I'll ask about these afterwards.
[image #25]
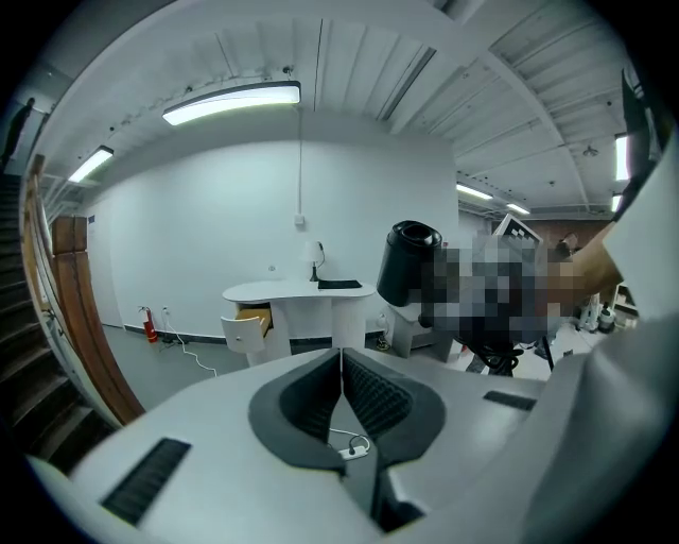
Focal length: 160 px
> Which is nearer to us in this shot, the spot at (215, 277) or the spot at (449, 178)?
the spot at (215, 277)
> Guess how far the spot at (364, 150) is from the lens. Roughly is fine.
1.5 m
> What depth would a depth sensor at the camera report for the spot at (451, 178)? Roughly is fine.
1.7 m
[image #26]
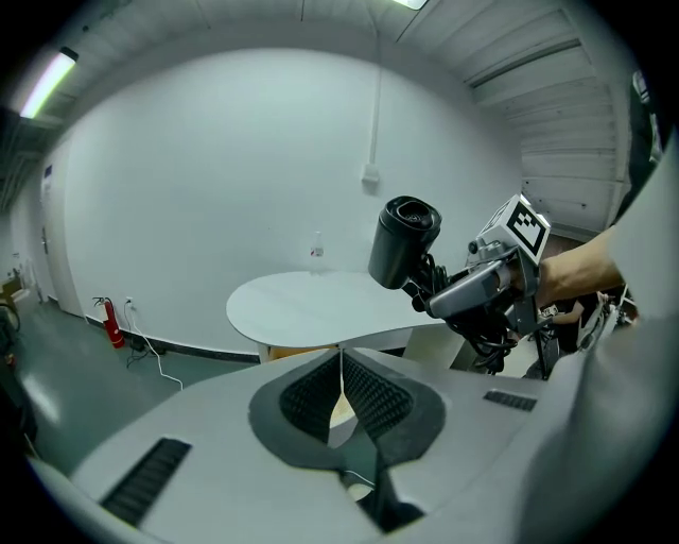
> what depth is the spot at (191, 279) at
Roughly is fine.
0.8 m
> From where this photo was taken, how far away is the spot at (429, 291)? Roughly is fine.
0.2 m
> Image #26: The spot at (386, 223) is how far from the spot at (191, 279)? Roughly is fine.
1.2 m
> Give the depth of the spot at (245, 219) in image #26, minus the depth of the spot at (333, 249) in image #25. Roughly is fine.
-0.8 m
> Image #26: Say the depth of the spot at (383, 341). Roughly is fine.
1.2 m
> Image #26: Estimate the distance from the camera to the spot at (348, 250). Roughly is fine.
0.9 m
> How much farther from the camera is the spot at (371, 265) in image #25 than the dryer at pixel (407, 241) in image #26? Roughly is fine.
1.5 m
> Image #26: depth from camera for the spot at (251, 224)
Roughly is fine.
0.8 m
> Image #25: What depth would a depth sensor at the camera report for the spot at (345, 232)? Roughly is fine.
1.6 m
